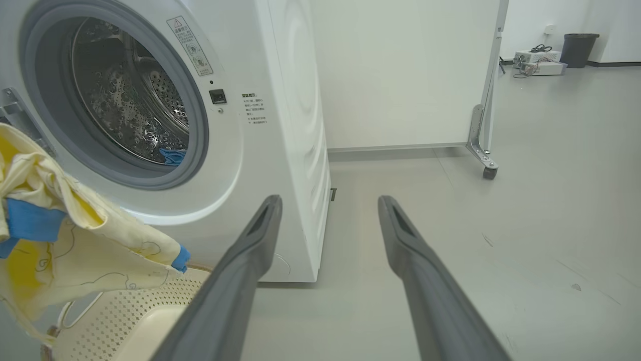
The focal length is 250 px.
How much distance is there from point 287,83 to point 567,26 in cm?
402.5

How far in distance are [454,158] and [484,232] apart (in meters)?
0.410

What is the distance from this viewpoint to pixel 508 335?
398 millimetres

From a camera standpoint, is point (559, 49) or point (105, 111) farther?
point (559, 49)

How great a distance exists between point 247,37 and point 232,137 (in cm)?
12.7

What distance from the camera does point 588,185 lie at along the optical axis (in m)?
0.688

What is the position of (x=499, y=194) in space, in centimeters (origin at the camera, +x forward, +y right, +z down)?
(71.1, 52.5, -1.7)

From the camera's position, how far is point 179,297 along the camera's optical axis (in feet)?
1.630

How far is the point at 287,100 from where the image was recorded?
345 millimetres

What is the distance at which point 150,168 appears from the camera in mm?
438

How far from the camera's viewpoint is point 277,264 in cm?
48.0

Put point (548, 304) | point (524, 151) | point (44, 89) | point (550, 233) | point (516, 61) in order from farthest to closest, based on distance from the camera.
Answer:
point (516, 61) → point (524, 151) → point (550, 233) → point (548, 304) → point (44, 89)

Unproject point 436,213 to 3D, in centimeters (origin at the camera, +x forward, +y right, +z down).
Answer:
(67.9, 32.5, 3.7)

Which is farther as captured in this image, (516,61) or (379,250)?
(516,61)

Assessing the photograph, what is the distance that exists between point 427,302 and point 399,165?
920 millimetres

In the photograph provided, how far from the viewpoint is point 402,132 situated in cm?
87.6

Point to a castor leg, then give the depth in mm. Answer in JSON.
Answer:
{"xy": [483, 156], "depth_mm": 815}

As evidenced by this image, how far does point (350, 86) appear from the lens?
0.803 metres
